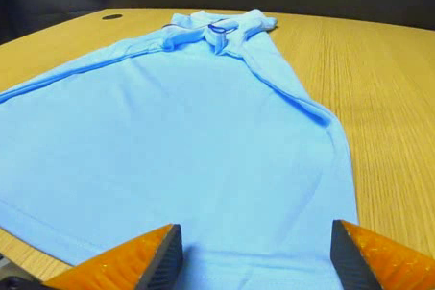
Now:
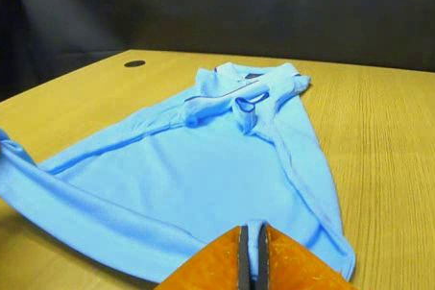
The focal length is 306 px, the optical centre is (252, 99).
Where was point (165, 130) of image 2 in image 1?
[144, 53]
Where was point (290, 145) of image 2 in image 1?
[258, 59]
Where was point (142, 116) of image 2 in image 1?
[122, 47]
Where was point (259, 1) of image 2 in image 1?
out of view
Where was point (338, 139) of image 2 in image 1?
[301, 60]
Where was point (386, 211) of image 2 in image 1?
[347, 104]
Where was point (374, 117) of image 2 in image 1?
[334, 48]
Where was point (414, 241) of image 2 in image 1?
[376, 126]
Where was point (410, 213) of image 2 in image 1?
[370, 107]
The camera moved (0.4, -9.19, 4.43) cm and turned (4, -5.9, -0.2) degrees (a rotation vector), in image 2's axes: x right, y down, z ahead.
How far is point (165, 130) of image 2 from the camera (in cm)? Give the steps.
Same point in image 1: (144, 53)
Lens distortion: too large to triangulate
Estimated depth ≈ 40.8 cm
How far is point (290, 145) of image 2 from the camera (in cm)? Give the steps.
Same point in image 1: (258, 59)
Lens distortion: too large to triangulate
Estimated depth ≈ 35.9 cm
